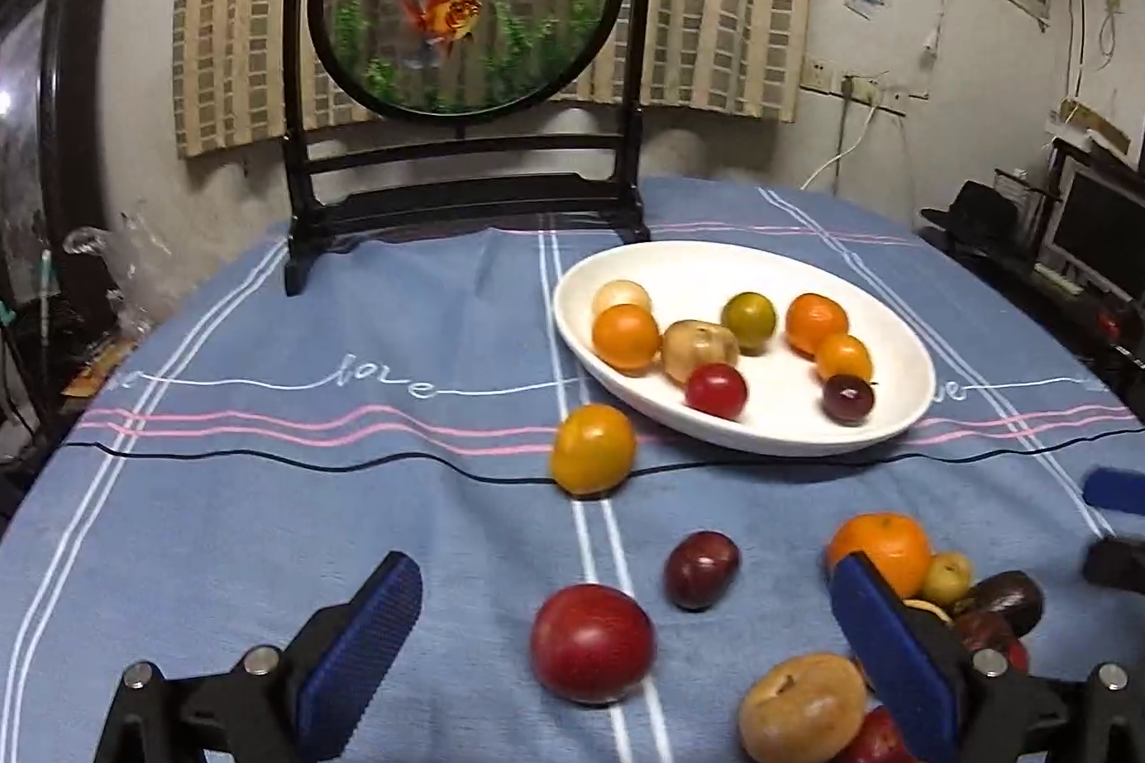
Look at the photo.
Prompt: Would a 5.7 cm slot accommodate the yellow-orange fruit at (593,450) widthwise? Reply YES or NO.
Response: YES

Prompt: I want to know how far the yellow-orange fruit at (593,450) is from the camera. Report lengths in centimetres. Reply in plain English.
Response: Roughly 22 cm.

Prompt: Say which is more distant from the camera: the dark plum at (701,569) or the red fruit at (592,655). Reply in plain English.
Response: The dark plum is more distant.

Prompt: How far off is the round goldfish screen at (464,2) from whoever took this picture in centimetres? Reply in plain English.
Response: Roughly 34 cm from the viewpoint.

